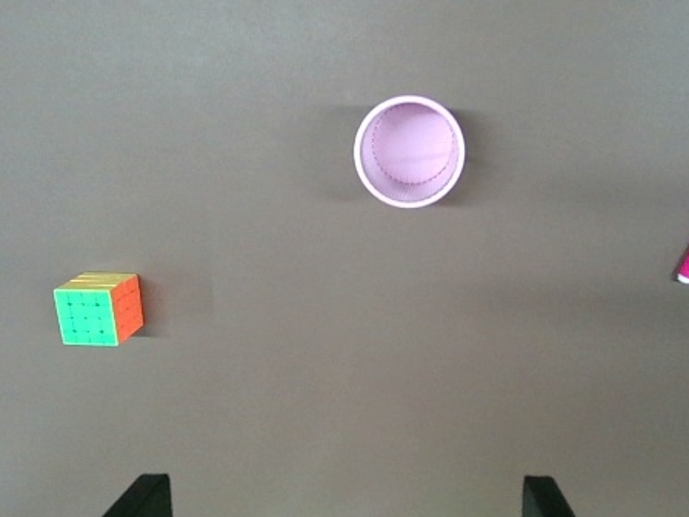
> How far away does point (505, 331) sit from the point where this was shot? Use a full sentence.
Point (505, 331) sits 61.6 cm from the camera.
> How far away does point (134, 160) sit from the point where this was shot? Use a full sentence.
Point (134, 160) sits 62.3 cm from the camera.
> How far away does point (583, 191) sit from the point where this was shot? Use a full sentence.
Point (583, 191) sits 56.8 cm from the camera.
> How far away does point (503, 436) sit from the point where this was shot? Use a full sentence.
Point (503, 436) sits 64.8 cm from the camera.
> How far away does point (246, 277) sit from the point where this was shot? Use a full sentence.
Point (246, 277) sits 64.0 cm from the camera.
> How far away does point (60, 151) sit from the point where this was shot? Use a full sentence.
Point (60, 151) sits 63.1 cm from the camera.
